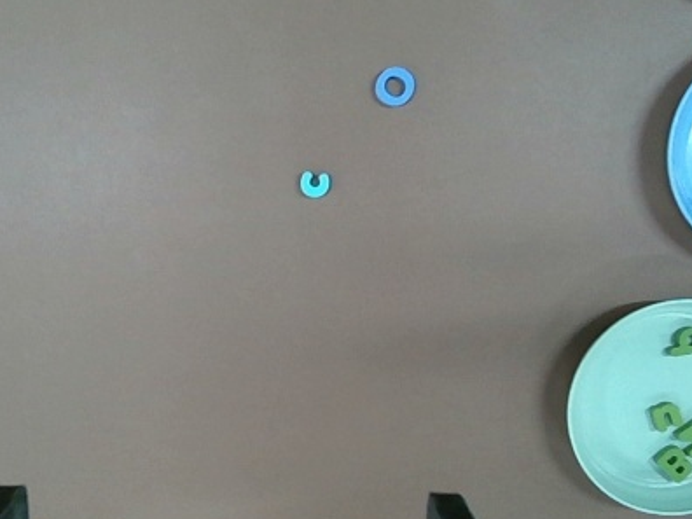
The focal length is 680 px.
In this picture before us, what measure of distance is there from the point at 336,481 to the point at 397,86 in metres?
0.365

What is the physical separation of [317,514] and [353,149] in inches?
13.47

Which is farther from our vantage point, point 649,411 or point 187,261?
point 649,411

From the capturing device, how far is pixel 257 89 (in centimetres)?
59.1

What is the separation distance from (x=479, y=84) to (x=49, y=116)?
1.246 feet

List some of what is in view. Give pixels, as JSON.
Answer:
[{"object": "ring letter", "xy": [397, 88]}]

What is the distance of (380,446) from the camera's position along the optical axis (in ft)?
2.087

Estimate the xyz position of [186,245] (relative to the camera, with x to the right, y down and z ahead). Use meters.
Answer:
(-0.144, -0.013, 0.600)

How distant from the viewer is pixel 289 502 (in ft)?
2.081

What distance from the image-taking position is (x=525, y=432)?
2.120 ft

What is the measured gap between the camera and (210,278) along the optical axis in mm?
605

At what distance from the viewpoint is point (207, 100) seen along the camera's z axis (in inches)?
23.16

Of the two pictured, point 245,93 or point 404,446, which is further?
point 404,446

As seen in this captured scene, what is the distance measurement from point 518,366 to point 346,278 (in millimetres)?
177

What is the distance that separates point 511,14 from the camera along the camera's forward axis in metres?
0.604

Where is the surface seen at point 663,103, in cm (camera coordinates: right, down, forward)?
(27.5, -13.6, 62.4)

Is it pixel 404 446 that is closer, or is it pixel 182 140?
pixel 182 140

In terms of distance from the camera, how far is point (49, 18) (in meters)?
0.568
